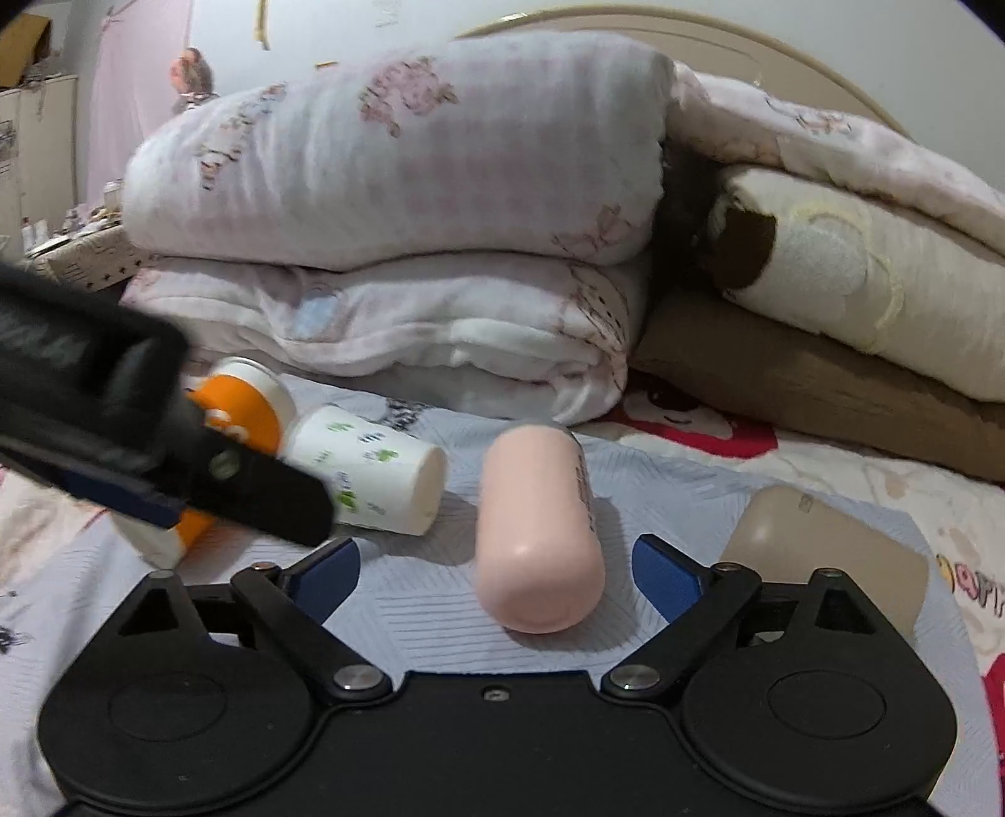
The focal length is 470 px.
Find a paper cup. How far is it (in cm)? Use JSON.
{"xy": [385, 477], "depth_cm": 23.9}
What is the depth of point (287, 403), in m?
0.302
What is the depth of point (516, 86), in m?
0.265
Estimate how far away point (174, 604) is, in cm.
6.5
